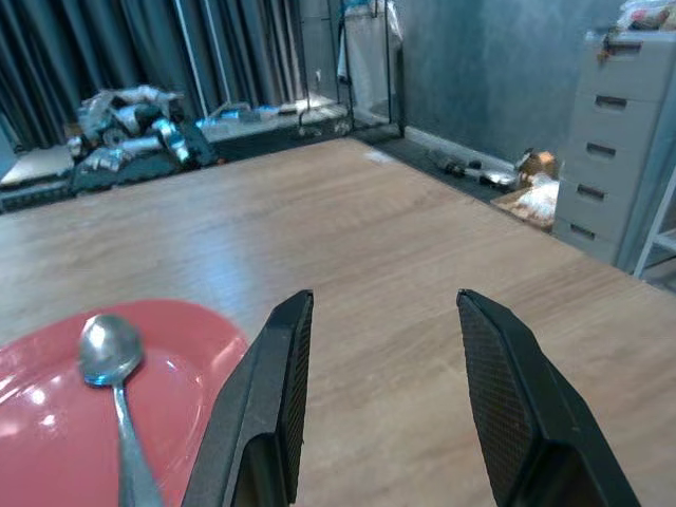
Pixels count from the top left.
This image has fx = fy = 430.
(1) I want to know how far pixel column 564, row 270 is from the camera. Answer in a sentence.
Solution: Its depth is about 0.349m.
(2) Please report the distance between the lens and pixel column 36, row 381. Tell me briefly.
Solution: Approximately 0.282m.
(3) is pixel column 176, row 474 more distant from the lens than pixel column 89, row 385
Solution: No.
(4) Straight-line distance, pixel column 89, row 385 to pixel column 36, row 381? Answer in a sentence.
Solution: It comes to 0.039m.
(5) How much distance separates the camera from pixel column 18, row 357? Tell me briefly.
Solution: 0.297m or so.
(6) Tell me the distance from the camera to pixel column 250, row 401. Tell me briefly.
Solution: Looks like 0.070m.
